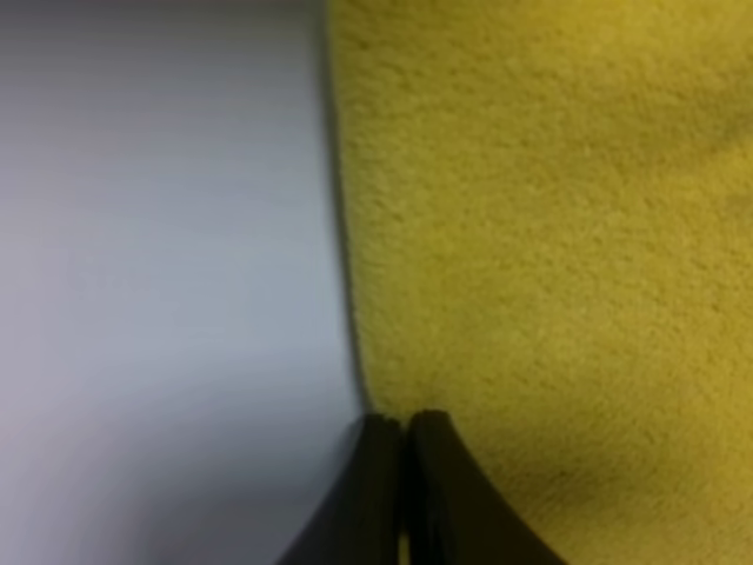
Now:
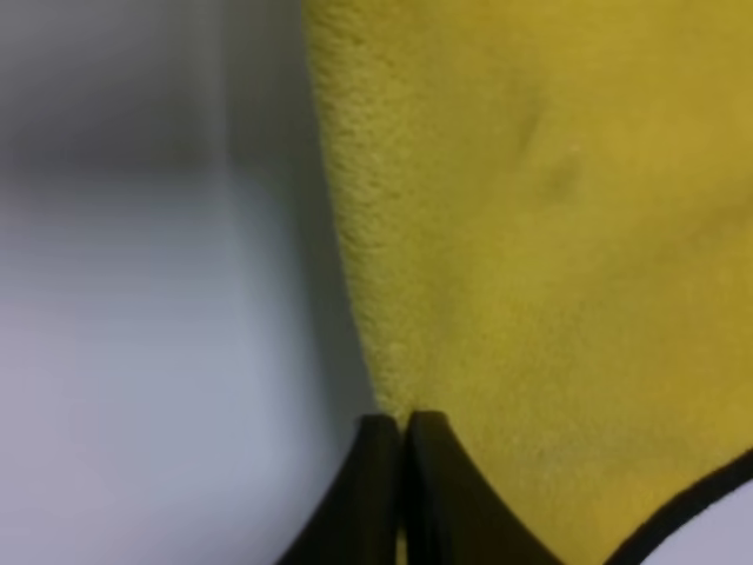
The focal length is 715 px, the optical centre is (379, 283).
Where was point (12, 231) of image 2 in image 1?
out of view
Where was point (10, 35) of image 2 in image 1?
out of view
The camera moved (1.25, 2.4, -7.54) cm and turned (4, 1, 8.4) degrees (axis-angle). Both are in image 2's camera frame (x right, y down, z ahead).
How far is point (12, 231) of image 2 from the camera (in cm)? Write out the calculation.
Match in image 1: out of view, so can't triangulate
Depth ≈ 18.4 cm
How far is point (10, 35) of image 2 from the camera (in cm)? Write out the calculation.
Match in image 1: out of view, so can't triangulate
Depth ≈ 17.6 cm
